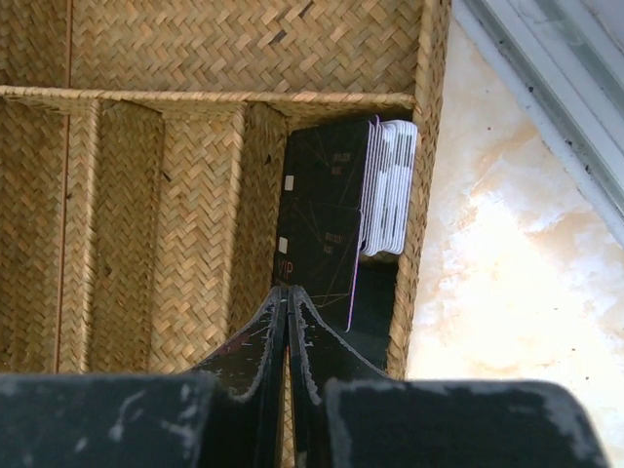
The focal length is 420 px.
Q1. Guess how far pixel (x=35, y=173) is from the lens.
A1. 27.8cm.

Q2. depth from camera for pixel (x=443, y=63)
A2. 20.4cm.

Q3. Depth comparison between pixel (x=510, y=47) and pixel (x=150, y=323): which is farther?
A3. Pixel (x=150, y=323).

Q4. What's the range from the camera to pixel (x=277, y=24)?
A4. 24.9cm.

Q5. Distance of pixel (x=77, y=286) from camera < 50cm? (Y/N)
A5. Y.

Q6. Estimate the camera's range to pixel (x=219, y=227).
A6. 26.6cm.

Q7. Compute the norm of the vector from pixel (x=35, y=173) to pixel (x=510, y=47).
A7. 30.2cm.

